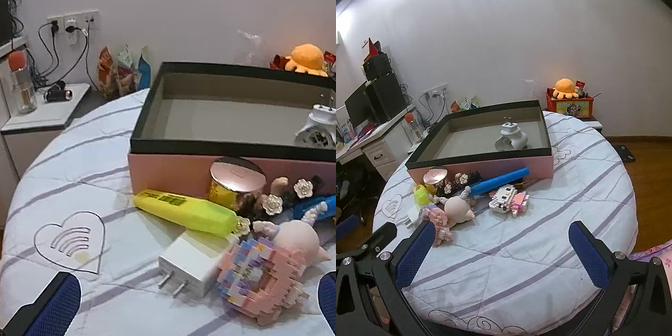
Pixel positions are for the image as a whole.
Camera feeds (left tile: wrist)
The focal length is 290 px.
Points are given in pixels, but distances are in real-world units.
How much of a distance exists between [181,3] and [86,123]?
0.960 meters

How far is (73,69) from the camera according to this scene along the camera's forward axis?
4.196 ft

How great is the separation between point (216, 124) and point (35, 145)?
36.23 inches

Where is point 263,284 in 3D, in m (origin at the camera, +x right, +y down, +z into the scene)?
(0.062, 0.076, 0.170)

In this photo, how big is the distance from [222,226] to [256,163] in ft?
0.250

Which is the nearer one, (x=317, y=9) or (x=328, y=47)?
(x=317, y=9)

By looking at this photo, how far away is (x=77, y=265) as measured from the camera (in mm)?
208

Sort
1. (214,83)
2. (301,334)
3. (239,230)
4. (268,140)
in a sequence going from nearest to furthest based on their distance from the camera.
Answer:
(301,334) → (239,230) → (268,140) → (214,83)

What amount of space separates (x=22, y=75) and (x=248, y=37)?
35.82 inches

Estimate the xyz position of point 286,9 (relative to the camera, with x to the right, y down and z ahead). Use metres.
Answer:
(0.503, -0.723, 1.062)

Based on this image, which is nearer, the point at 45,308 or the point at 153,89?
the point at 45,308

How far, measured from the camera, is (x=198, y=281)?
0.179 meters

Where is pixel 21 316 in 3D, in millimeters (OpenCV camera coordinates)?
(-49, 46, 75)

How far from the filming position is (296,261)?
0.550 ft

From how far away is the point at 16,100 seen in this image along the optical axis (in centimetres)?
106.7

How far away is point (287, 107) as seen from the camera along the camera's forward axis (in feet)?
1.385

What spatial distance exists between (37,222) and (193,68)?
318mm

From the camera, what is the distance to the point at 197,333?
0.163 m

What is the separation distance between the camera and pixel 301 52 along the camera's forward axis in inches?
40.91

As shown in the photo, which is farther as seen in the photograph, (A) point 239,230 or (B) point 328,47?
(B) point 328,47

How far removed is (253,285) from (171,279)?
2.41 inches

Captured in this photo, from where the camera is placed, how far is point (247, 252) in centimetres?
17.2

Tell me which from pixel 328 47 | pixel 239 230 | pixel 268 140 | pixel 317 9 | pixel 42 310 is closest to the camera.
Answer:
pixel 42 310
